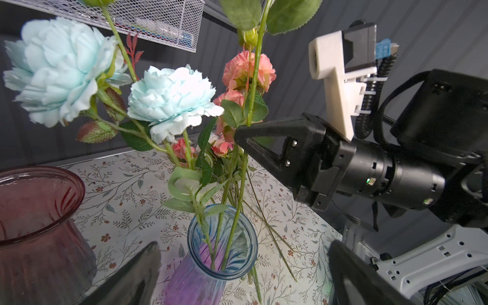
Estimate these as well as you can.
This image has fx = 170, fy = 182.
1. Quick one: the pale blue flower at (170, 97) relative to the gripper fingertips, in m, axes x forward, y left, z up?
(0.037, 0.056, 0.090)
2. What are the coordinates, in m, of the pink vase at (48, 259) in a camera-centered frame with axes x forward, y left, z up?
(0.211, 0.242, -0.124)
